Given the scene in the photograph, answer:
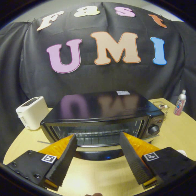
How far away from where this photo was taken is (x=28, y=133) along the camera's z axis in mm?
354

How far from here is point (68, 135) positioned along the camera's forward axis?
29.1cm

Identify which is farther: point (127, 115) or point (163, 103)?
point (163, 103)

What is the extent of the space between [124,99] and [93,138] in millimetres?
201

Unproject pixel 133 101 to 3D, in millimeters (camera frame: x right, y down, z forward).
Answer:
(106, 13, 256)

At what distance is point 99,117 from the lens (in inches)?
7.79

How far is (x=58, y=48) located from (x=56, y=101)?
507 mm

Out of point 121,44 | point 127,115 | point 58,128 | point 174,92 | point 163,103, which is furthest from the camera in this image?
point 174,92

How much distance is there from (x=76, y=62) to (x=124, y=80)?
1.224 ft

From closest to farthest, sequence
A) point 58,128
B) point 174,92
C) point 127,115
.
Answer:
point 127,115 → point 58,128 → point 174,92

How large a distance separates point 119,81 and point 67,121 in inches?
21.29

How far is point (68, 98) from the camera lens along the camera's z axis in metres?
0.330

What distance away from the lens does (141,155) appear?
67mm

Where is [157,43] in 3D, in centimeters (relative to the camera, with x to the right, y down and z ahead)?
(48.1, -52.2, 47.1)

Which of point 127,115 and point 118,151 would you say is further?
point 118,151

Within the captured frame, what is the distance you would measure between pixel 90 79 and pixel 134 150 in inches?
23.70

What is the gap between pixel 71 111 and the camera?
231mm

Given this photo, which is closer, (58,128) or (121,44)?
(58,128)

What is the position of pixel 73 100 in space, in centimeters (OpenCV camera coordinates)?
(-8.2, 1.2, 29.6)

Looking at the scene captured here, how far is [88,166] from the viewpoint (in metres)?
0.210

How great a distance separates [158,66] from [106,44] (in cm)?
45.6

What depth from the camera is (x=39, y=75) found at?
0.606 meters

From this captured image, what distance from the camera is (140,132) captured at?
8.71 inches
